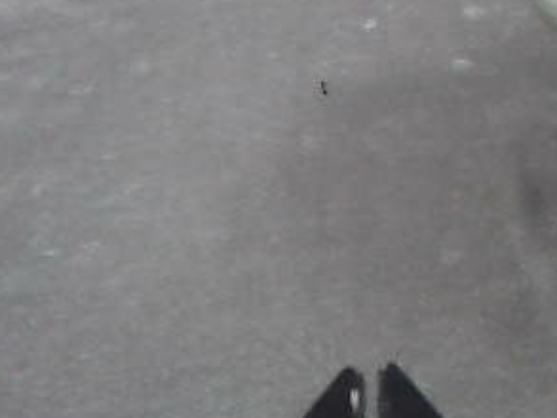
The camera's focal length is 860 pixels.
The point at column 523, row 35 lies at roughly 495mm from the camera.
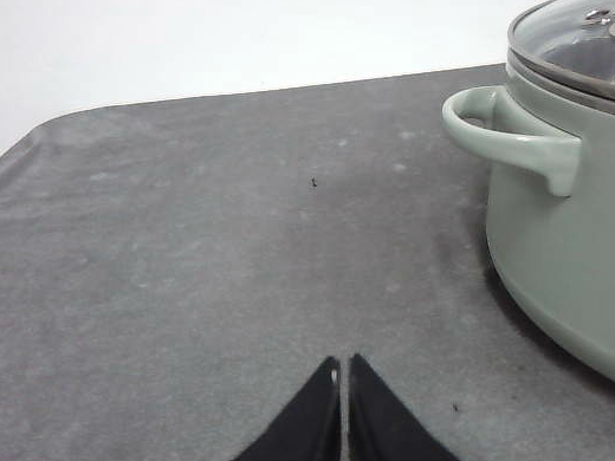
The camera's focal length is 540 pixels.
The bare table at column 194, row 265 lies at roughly 390mm from the camera.
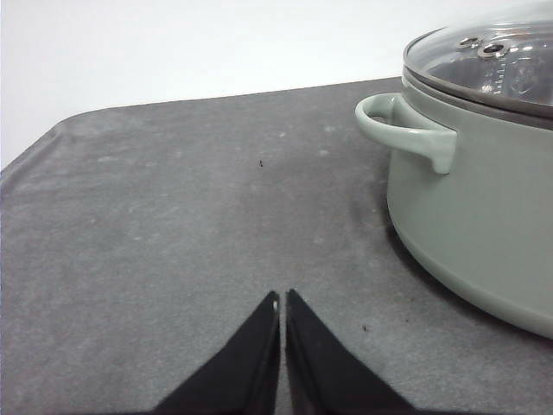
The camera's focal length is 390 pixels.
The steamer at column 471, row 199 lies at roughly 210mm from the camera.
